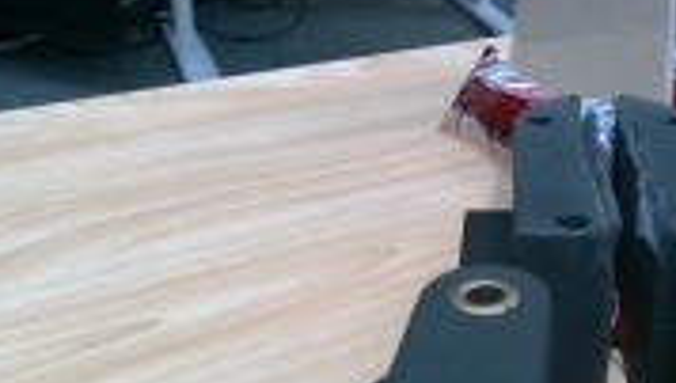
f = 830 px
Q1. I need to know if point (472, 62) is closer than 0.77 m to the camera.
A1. yes

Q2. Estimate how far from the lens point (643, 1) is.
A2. 24.8 cm

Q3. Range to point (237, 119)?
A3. 45.4 cm

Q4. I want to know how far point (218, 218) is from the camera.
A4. 38.5 cm

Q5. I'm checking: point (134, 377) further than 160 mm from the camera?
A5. yes

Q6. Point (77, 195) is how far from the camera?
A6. 39.9 cm

